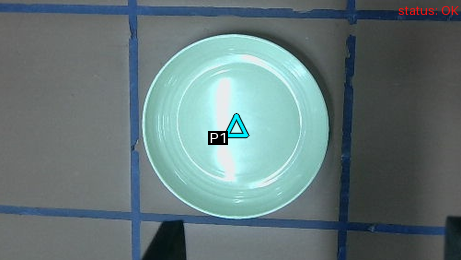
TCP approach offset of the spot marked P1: 12.4 inches
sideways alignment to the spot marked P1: left: 2.4 inches
